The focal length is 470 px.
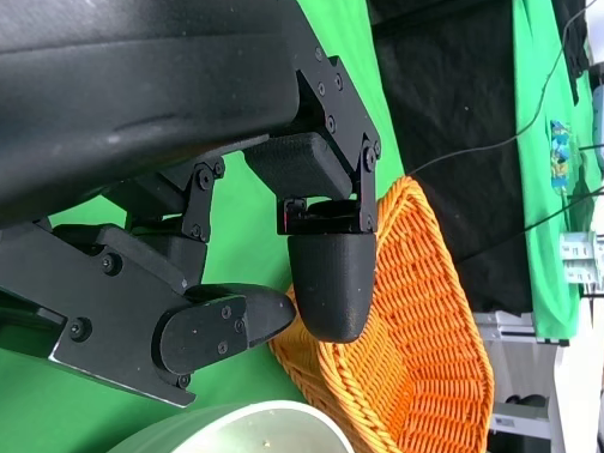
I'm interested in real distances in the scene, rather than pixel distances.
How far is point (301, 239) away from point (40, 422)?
18.1 cm

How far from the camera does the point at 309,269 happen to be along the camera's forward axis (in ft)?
0.46

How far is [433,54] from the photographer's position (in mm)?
788

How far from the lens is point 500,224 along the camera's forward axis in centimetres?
87.4

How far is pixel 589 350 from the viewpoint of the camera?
128.9cm

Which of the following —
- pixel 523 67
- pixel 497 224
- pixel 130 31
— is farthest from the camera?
pixel 497 224

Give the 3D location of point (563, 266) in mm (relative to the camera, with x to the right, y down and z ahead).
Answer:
(512, 78, 899)

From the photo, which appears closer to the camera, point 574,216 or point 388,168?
point 388,168

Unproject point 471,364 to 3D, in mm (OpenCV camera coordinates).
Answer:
(181, 148, 489)

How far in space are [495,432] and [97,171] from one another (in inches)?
59.86

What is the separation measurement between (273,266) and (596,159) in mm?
1173

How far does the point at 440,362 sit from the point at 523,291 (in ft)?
1.68

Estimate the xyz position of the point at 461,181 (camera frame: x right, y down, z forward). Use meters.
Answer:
(0.297, -0.083, 0.870)

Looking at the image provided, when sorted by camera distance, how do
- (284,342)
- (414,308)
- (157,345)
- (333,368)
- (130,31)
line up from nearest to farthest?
(130,31) < (157,345) < (333,368) < (284,342) < (414,308)

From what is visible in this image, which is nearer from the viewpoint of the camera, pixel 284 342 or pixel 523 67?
pixel 284 342

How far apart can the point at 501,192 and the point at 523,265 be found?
159 mm

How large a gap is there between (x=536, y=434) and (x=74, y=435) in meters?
1.26

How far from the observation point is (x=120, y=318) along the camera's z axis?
3.44 inches

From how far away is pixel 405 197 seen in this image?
1.224ft

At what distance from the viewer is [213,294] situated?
11.1 cm

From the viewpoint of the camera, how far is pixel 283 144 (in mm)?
124

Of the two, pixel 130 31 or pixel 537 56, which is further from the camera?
pixel 537 56

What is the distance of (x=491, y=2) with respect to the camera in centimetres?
71.6
